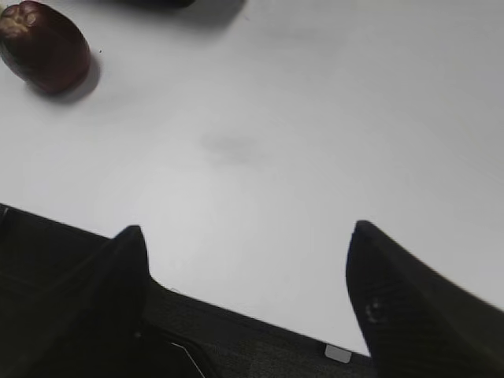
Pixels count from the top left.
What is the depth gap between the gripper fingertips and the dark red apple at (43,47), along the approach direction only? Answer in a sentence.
To be level with the dark red apple at (43,47), the gripper must still advance 10.4 in.
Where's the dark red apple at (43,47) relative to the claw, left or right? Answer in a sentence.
For alignment with the dark red apple at (43,47), the direction of travel is left.
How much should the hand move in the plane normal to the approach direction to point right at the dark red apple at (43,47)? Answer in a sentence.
To line the gripper up with the dark red apple at (43,47) in its own frame, it should move 6.9 in left and 1.3 in up.
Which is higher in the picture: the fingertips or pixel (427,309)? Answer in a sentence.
The fingertips are higher in the picture.
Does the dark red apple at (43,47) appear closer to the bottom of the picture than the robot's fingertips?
No.
